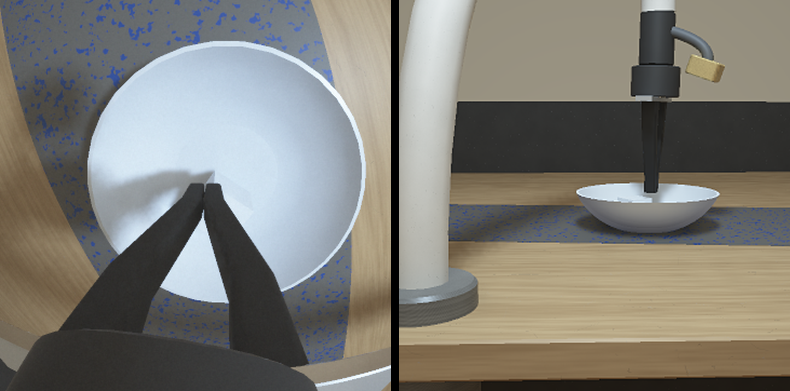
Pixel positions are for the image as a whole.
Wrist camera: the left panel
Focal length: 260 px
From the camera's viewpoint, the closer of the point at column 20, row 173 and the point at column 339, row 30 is the point at column 339, row 30.
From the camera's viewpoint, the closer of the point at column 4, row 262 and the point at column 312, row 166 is the point at column 312, row 166.
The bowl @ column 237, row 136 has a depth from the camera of 7 in.
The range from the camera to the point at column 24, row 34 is 6 in.
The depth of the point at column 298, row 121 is 6 in.
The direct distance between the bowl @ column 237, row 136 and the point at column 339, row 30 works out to 5 in.
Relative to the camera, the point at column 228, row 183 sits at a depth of 7 in.
